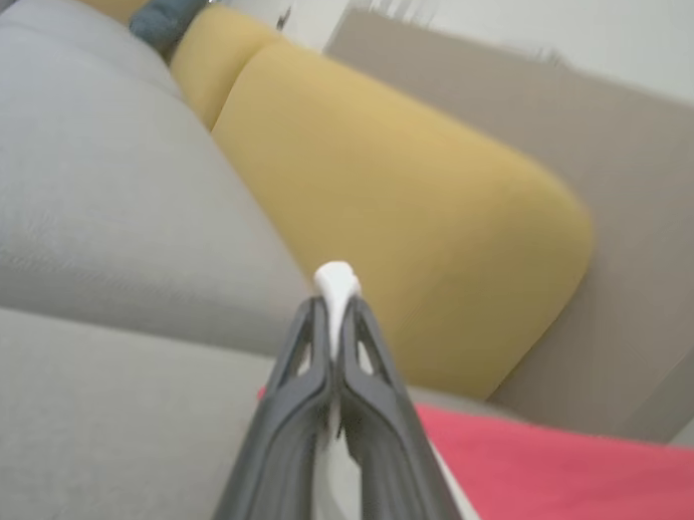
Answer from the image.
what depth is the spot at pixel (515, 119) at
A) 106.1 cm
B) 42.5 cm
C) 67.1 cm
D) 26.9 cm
A)
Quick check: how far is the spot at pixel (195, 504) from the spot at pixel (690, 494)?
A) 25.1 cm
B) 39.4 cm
A)
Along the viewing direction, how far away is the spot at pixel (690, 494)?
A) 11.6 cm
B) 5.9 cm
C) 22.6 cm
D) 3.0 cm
C)
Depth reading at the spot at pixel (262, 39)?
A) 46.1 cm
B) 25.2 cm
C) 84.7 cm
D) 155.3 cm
D)
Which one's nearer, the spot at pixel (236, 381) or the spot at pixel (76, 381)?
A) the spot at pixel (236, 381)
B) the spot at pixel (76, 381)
B)
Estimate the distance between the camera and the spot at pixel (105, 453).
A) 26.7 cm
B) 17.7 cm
A)
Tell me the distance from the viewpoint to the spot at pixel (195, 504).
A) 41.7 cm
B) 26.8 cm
B)
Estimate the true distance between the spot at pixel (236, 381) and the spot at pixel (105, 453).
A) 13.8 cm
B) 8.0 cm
A)
